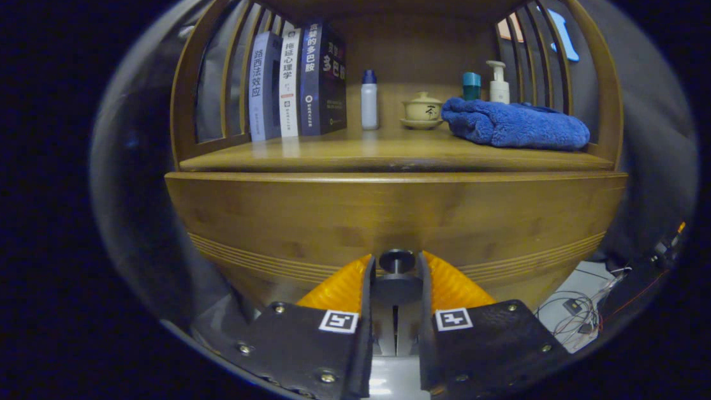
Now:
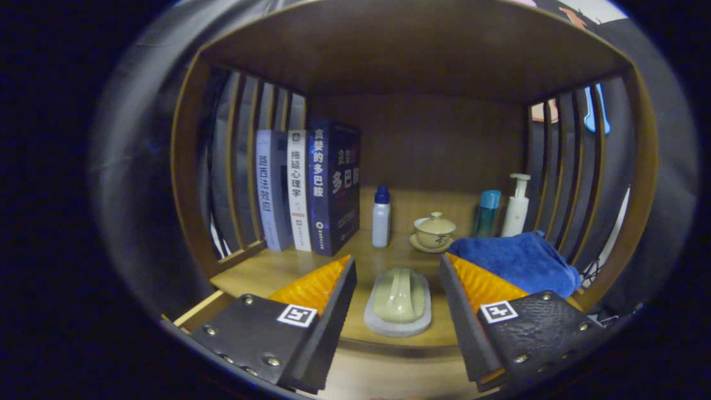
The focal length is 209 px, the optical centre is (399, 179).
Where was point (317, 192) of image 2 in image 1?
[309, 68]
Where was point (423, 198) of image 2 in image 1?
[407, 89]
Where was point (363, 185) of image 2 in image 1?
[349, 83]
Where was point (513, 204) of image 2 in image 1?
[494, 86]
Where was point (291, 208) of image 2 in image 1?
[280, 92]
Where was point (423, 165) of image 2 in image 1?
[405, 64]
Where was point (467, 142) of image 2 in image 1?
[443, 46]
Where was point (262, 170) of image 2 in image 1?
[256, 61]
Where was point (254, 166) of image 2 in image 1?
[249, 61]
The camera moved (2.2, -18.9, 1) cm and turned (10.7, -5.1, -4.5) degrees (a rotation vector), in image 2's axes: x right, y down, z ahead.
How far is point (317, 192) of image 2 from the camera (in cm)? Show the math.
Same point in image 1: (309, 68)
Lens distortion: too large to triangulate
Estimated depth ≈ 31.9 cm
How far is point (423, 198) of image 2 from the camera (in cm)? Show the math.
Same point in image 1: (407, 89)
Lens distortion: too large to triangulate
Estimated depth ≈ 47.0 cm
